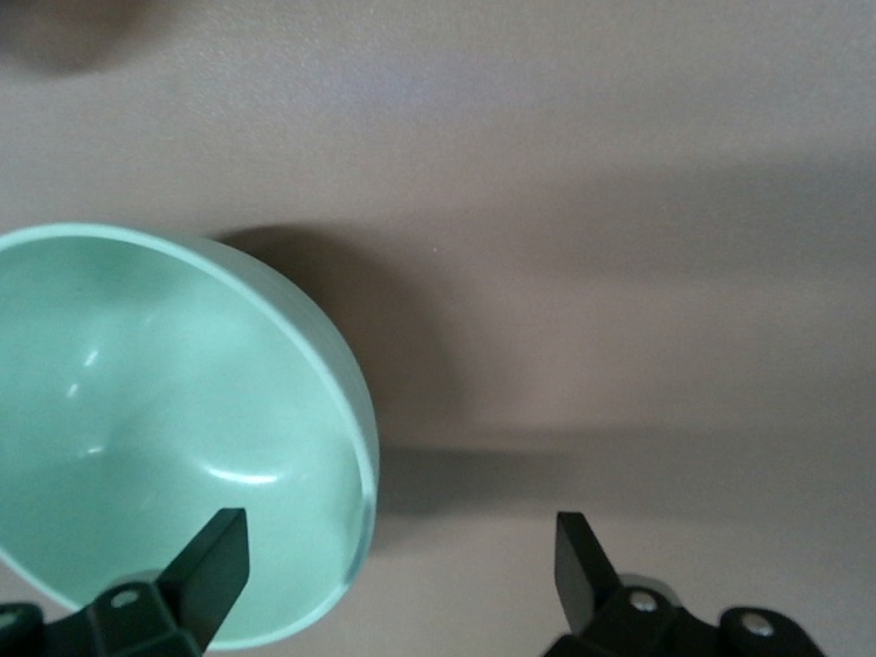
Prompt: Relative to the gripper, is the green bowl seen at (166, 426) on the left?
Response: yes

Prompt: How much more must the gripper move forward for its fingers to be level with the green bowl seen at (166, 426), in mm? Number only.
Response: 42

